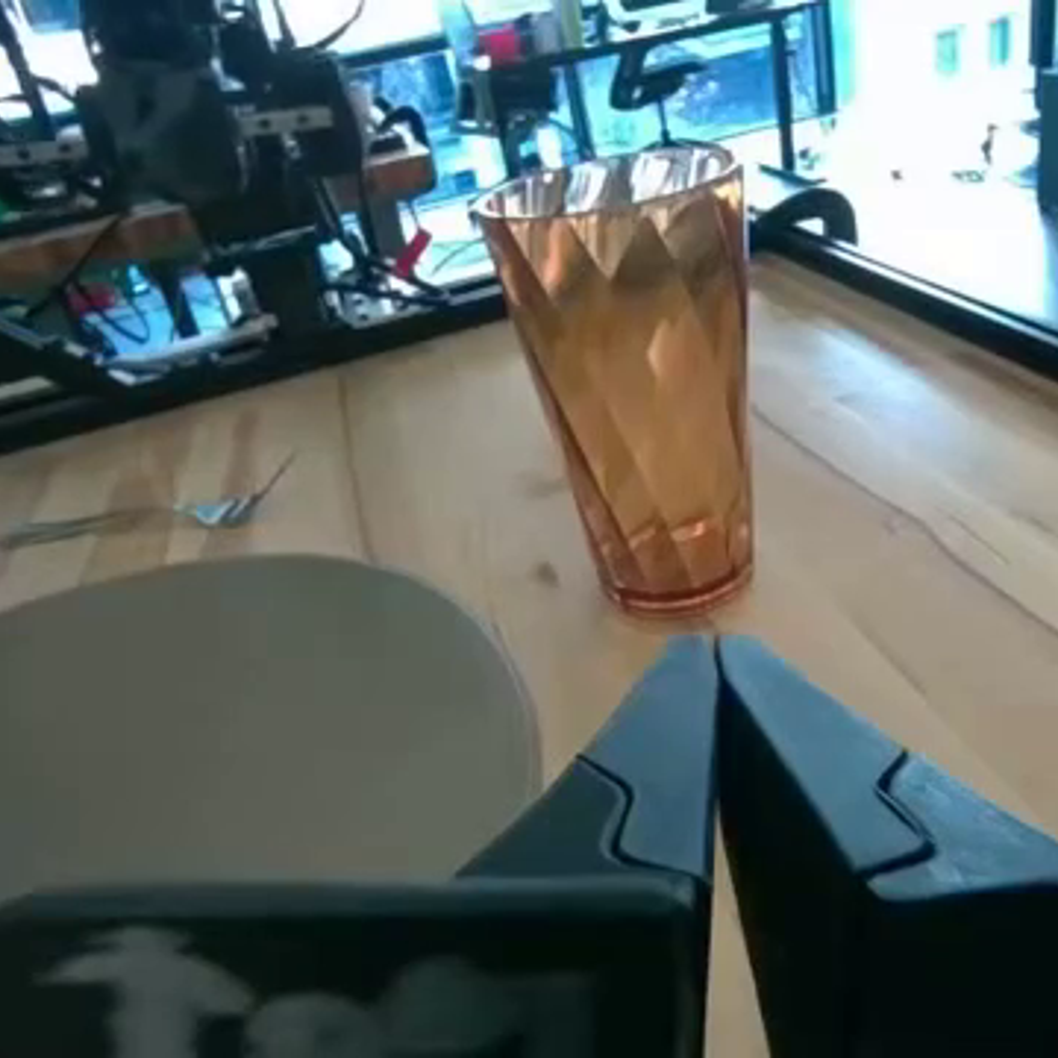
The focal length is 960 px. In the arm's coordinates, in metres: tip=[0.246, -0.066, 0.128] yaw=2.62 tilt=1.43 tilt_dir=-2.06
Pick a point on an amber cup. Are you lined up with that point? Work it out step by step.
Amber cup: pixel (615, 230)
Where the gripper would land, going straight down: below the picture
Offset right in the picture ≈ -0.017 m
Offset up in the picture ≈ 0.212 m
Picture right, in the arm's axes = (cos(yaw), sin(yaw)) = (cos(2.62), sin(2.62)) = (-0.867, 0.498)
Picture up, in the arm's axes = (-sin(yaw), cos(yaw)) = (-0.498, -0.867)
Move = offset right · picture right + offset up · picture up = -0.017 · (-0.867, 0.498) + 0.212 · (-0.498, -0.867) = (-0.091, -0.192) m
Target = tip + move = (0.246, -0.066) + (-0.091, -0.192) = (0.155, -0.258) m
Length of the move = √((-0.091)² + (-0.192)²) = 0.212 m
Lined up (within 0.02 m)? 0.212 ≥ 0.02, so no
